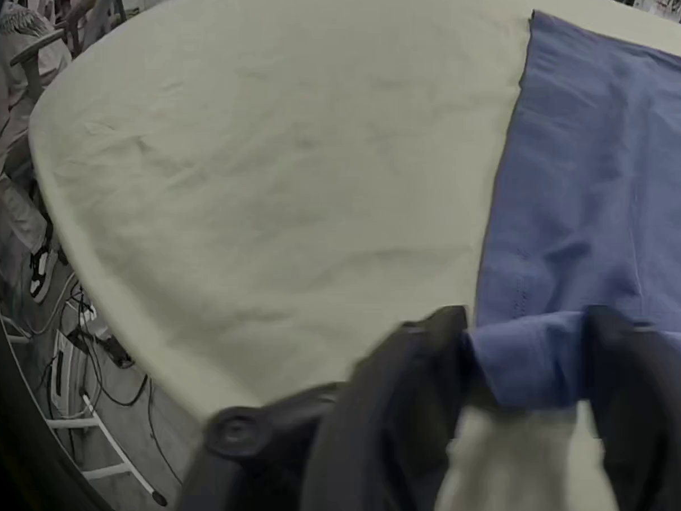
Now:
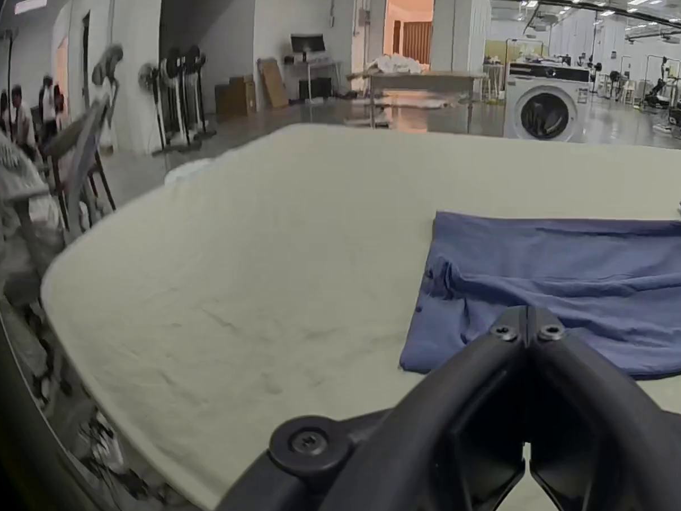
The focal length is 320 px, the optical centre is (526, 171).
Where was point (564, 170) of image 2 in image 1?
[649, 27]
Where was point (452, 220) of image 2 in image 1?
[551, 20]
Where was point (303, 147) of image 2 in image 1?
out of view
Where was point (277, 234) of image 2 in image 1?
[334, 6]
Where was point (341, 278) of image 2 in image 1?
[419, 40]
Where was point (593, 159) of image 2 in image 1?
[675, 30]
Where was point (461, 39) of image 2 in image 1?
out of view
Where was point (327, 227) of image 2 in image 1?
[399, 5]
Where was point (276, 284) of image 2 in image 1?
[330, 40]
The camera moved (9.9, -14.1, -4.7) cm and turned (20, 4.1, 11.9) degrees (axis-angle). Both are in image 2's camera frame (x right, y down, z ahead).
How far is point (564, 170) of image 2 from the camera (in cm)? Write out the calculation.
In image 1: (649, 27)
Lens distortion: too large to triangulate
Depth by eye: about 87.3 cm
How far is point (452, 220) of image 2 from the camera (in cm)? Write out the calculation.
In image 1: (551, 20)
Lens distortion: too large to triangulate
Depth by eye: about 52.7 cm
